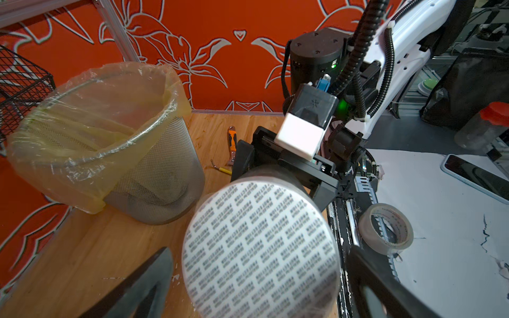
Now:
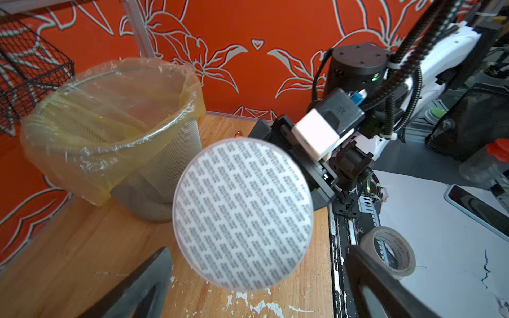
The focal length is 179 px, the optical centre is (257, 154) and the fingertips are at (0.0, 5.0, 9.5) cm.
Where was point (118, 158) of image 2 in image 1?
[104, 165]
